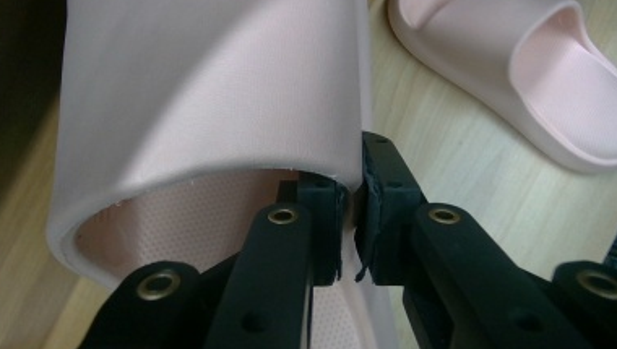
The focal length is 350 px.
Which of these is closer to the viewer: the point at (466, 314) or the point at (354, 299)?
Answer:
the point at (466, 314)
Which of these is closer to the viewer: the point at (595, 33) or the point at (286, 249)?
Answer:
the point at (286, 249)
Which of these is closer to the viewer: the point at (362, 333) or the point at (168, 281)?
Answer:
the point at (168, 281)
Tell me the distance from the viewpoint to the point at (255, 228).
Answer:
around 77 mm
